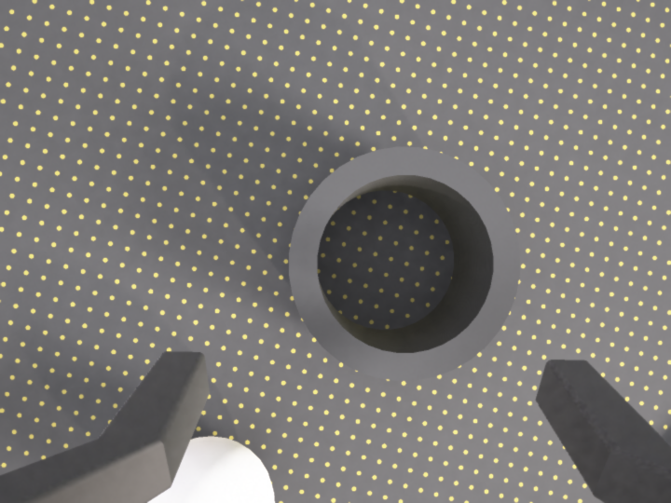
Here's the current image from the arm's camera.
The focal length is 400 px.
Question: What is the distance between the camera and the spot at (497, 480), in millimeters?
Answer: About 224 millimeters from the camera.

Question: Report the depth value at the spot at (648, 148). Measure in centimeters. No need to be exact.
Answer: 23 centimeters or so.

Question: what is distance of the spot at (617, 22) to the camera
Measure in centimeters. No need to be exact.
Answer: Roughly 22 centimeters.

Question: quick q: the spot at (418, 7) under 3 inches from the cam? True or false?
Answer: False.

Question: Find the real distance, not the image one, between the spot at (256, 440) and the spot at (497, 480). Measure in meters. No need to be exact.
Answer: approx 0.14 meters

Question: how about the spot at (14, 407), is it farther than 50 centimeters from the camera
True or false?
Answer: False.

